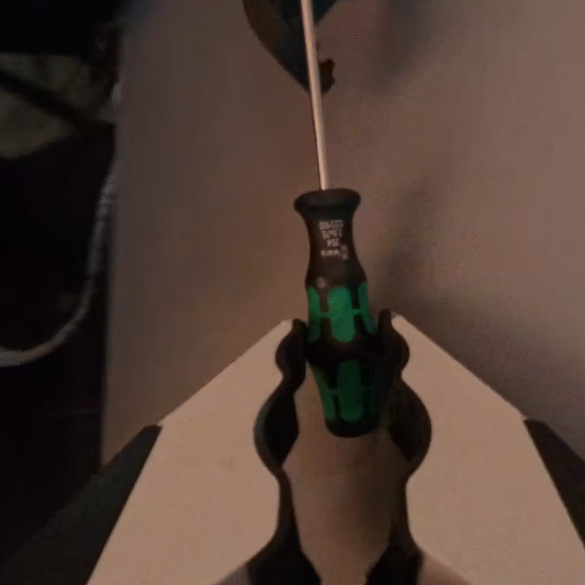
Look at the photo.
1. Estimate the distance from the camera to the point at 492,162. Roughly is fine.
15 cm
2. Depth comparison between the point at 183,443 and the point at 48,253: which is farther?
The point at 48,253
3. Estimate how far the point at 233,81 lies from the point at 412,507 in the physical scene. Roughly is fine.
24 cm
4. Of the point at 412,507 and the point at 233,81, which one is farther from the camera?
The point at 233,81
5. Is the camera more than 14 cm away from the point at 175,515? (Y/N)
N
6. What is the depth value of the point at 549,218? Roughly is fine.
13 cm
